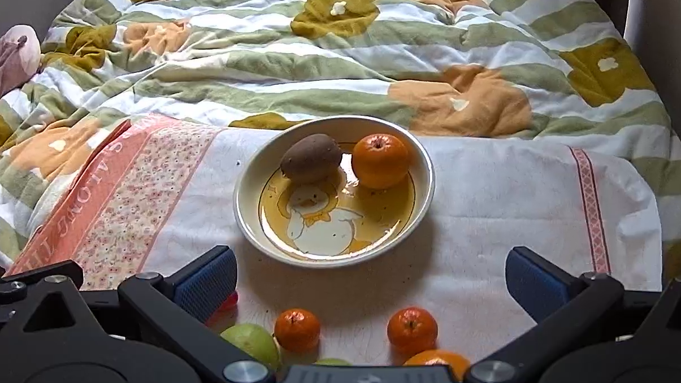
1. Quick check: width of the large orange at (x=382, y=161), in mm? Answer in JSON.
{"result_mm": 56}
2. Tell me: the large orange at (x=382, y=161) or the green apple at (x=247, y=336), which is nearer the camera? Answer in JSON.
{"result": "green apple"}
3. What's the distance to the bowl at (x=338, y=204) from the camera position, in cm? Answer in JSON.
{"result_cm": 41.8}
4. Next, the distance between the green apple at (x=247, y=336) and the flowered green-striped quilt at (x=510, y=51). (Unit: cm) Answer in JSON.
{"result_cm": 78.3}
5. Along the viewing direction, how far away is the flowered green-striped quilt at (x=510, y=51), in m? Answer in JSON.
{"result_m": 0.857}
